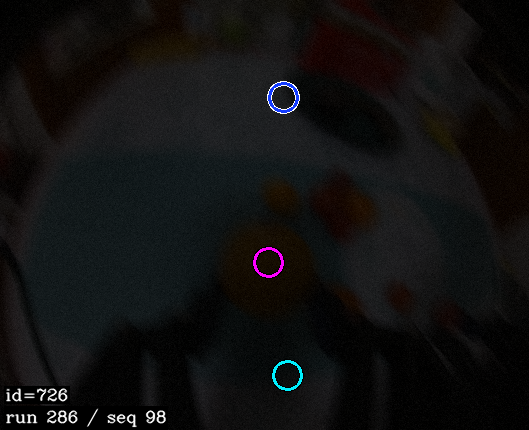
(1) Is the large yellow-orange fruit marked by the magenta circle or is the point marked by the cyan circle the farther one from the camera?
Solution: point marked by the cyan circle
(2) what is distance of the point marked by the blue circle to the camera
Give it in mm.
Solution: 296
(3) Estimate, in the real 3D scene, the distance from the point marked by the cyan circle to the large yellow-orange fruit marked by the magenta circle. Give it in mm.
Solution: 125
